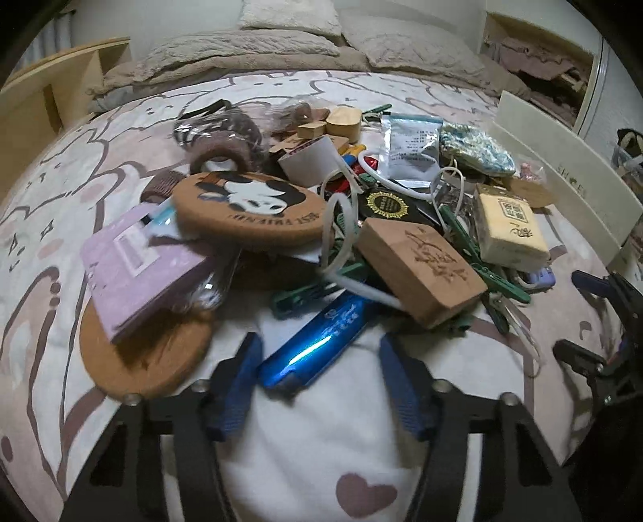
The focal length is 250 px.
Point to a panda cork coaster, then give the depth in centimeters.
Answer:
(249,204), 11.8 centimeters

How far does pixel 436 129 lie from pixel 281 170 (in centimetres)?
16.7

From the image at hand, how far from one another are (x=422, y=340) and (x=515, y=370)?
0.072 metres

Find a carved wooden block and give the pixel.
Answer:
(418, 269)

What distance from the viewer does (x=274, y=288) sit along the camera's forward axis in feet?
0.440

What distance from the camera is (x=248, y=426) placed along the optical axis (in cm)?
9.0

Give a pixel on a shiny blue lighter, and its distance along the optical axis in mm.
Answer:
[317, 341], 108 mm

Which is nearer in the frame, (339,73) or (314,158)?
(314,158)

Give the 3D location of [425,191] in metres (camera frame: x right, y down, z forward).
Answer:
(0.091, -0.073, 0.190)

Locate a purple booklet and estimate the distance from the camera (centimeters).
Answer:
[133, 273], 9.7 centimeters

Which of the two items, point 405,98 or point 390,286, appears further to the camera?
point 405,98

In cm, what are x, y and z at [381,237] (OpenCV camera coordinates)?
(3.0, -1.8, 11.5)

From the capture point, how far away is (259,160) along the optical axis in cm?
17.2

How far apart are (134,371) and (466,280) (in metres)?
0.182

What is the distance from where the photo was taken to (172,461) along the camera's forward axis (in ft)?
0.239

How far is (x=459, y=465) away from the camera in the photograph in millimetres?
40

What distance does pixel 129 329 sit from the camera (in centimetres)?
8.1

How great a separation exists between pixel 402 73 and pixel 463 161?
2.536ft

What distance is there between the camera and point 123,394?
7.9 centimetres

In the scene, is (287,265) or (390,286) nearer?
(390,286)

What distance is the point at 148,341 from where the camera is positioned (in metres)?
0.097
